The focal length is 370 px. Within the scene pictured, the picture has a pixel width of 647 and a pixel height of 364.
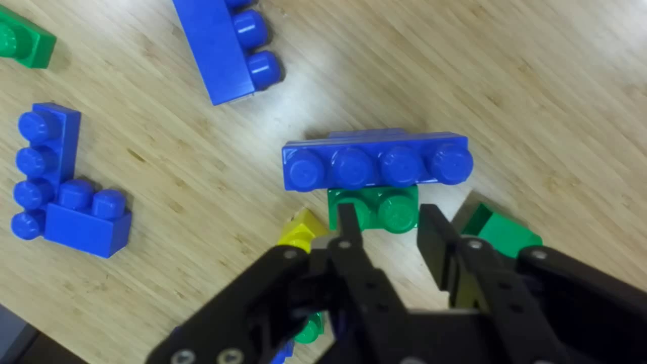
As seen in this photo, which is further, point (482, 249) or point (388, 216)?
point (388, 216)

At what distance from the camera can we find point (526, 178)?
324 millimetres

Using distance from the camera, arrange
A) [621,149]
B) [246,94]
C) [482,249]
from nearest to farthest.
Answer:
[482,249]
[246,94]
[621,149]

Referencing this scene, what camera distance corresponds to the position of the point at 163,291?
0.38 metres

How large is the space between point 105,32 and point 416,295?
0.37 meters

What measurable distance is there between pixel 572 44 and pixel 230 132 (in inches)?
11.36

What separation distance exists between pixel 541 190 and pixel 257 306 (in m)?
0.31

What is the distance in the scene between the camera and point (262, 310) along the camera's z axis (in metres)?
0.10

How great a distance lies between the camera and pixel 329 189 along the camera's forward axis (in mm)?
257

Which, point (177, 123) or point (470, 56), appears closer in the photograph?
point (470, 56)

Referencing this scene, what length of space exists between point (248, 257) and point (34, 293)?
23.6cm

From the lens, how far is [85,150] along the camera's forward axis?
0.34 metres

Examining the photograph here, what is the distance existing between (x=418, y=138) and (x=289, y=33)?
0.466ft

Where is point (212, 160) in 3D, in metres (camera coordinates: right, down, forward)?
(-0.101, -0.022, 0.337)

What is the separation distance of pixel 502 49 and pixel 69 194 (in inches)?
15.18

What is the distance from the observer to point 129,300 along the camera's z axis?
0.38m

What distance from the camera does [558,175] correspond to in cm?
32.1

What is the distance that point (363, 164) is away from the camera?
0.23 m

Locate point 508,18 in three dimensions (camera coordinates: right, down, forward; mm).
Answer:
(145, -130, 291)

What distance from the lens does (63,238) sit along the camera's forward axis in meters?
0.33

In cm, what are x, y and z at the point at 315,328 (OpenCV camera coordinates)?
(-0.7, 13.1, 33.4)

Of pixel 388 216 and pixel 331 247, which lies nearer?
pixel 331 247

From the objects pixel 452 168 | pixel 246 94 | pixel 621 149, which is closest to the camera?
pixel 452 168
